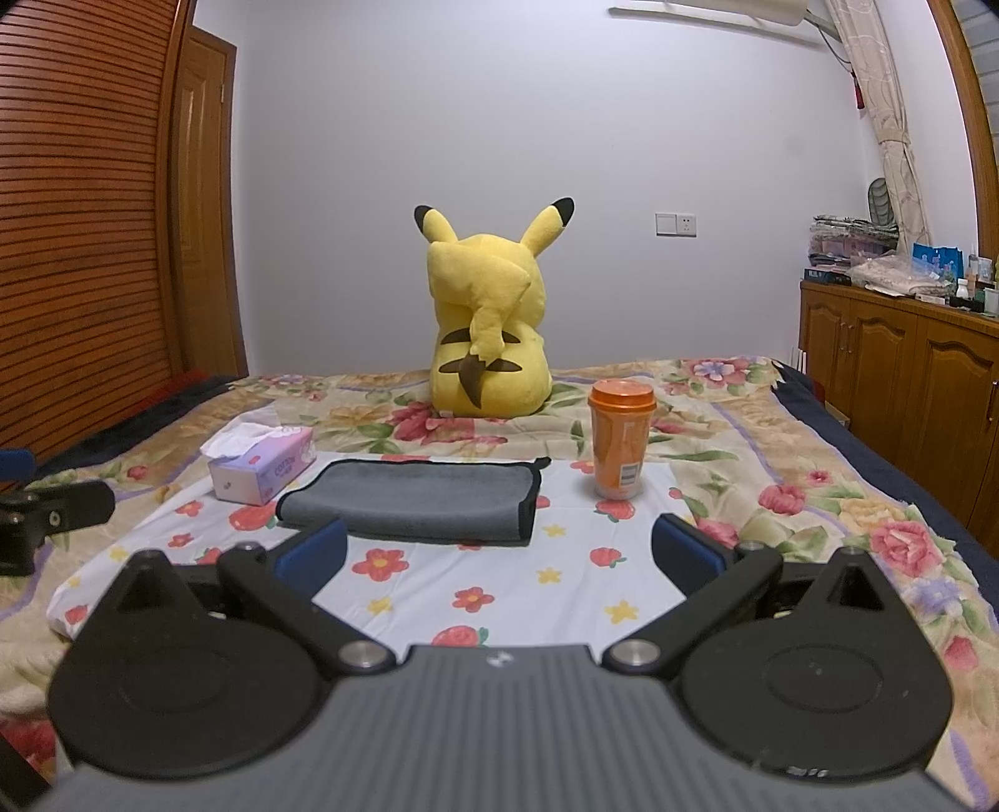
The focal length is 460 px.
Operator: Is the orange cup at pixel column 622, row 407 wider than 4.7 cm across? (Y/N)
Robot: Y.
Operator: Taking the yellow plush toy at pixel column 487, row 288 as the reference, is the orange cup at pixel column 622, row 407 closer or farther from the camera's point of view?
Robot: Closer.
